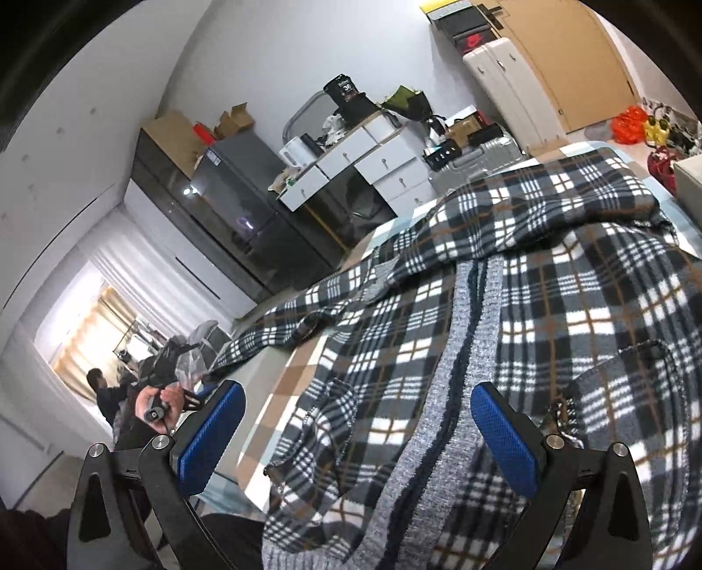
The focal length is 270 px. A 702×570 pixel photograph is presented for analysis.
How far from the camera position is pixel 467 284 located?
30.1 centimetres

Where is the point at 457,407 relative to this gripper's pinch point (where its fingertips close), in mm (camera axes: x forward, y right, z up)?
(70, 78, -47)

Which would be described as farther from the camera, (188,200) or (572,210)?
(188,200)

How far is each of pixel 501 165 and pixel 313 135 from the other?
4.419 ft

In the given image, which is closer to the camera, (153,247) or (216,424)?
(216,424)

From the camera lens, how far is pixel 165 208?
6.976 feet

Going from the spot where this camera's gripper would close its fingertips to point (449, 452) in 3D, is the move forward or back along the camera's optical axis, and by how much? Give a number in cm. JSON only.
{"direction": "forward", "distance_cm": 4.1}

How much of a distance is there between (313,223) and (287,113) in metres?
0.94

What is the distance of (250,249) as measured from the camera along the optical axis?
2318mm

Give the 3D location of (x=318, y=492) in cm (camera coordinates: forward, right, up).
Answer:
(22.3, -4.2, -19.0)

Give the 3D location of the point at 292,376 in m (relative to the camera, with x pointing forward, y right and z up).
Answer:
(0.445, -0.115, -0.126)

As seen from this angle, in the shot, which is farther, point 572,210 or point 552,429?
point 572,210

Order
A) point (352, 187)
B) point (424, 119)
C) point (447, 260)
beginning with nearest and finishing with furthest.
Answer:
point (447, 260) → point (424, 119) → point (352, 187)

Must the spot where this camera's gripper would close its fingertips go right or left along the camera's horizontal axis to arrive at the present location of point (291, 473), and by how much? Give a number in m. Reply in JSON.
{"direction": "left", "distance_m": 0.078}

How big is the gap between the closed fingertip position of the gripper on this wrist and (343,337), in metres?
0.27

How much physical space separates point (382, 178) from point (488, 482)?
1567 millimetres

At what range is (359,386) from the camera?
0.31 m

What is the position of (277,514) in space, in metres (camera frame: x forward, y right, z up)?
(0.220, -0.090, -0.231)

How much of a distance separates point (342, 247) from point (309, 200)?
0.44 meters

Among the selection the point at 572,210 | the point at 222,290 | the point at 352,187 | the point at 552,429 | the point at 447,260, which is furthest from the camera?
the point at 222,290

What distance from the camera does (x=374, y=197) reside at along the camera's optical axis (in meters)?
1.68

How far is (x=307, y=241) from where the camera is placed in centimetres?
196.3

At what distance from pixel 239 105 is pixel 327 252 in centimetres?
149.4

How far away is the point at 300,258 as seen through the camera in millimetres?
2139

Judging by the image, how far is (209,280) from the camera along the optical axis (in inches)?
106.72

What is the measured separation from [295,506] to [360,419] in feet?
0.40

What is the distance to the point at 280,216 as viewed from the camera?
1.85 m
